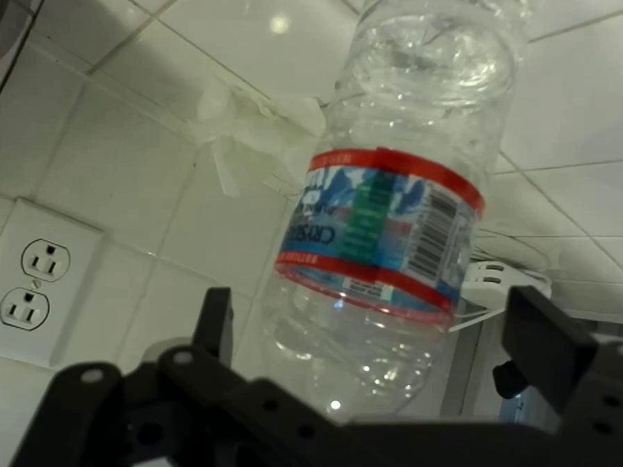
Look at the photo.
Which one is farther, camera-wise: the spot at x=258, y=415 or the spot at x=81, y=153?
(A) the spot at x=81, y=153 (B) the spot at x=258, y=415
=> A
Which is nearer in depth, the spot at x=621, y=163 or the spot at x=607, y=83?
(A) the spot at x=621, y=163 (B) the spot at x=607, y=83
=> B
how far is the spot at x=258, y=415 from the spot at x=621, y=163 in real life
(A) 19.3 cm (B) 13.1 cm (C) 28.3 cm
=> C
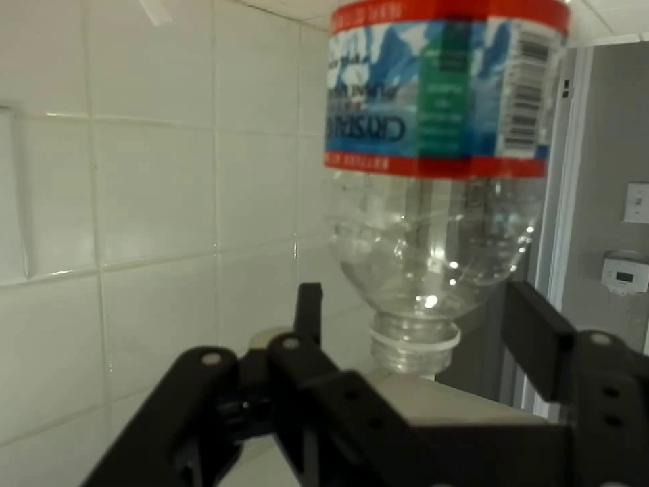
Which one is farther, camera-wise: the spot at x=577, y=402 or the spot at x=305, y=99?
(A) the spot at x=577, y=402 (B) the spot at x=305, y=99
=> B
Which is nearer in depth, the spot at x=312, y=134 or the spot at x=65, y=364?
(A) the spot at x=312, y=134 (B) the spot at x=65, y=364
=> B
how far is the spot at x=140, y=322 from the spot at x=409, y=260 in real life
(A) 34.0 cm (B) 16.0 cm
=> A
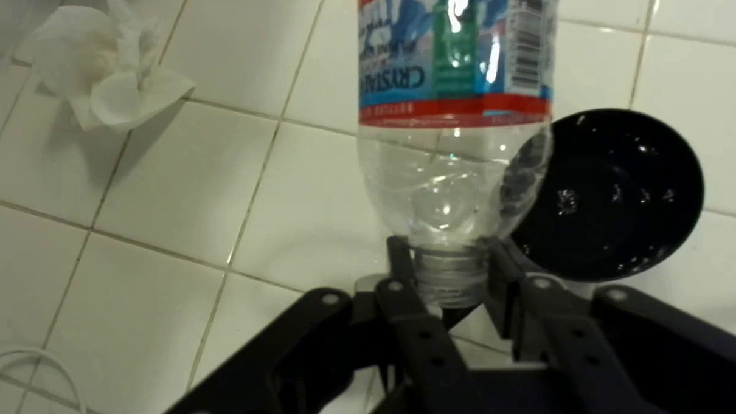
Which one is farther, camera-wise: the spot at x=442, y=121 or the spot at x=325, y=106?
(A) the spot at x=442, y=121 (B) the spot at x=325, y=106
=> B
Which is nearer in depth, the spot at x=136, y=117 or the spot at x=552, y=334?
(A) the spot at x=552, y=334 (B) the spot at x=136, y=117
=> A
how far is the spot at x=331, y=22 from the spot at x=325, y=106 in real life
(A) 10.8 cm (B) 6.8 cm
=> B
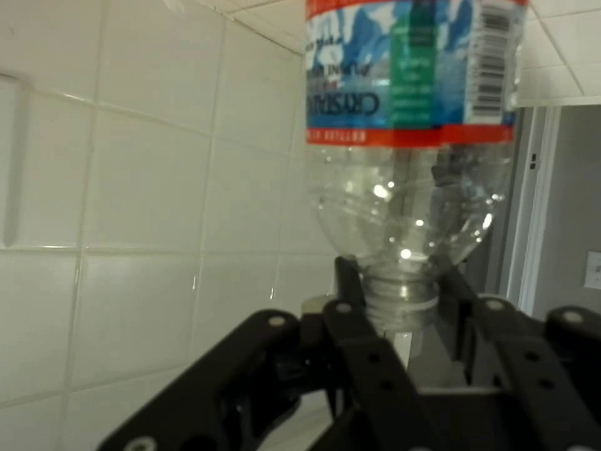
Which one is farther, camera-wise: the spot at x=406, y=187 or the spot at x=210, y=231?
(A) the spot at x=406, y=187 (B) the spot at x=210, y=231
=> B
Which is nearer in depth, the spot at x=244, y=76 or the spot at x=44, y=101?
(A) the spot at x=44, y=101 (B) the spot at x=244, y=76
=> A
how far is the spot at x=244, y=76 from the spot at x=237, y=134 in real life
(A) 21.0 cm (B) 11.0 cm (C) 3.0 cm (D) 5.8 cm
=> D
